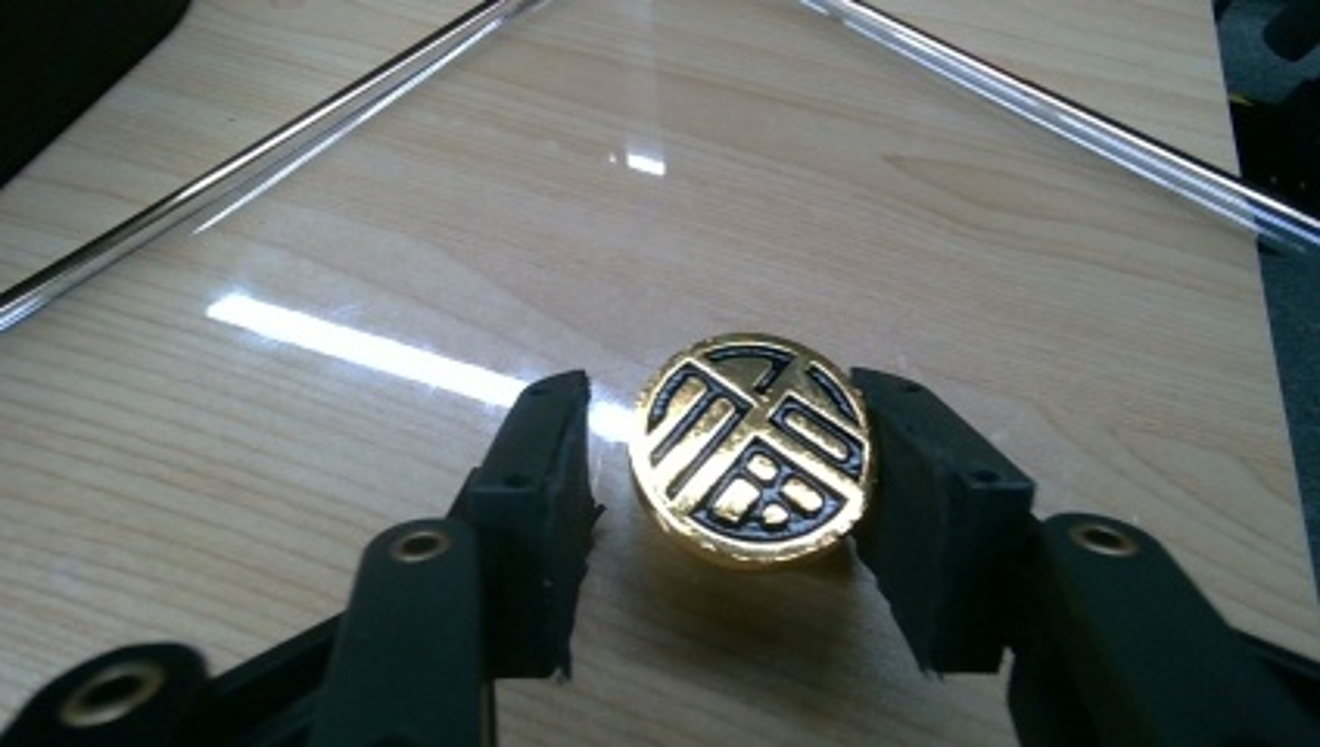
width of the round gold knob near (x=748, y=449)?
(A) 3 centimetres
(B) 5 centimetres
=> (A)
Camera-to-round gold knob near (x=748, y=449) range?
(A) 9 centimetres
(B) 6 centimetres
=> (A)
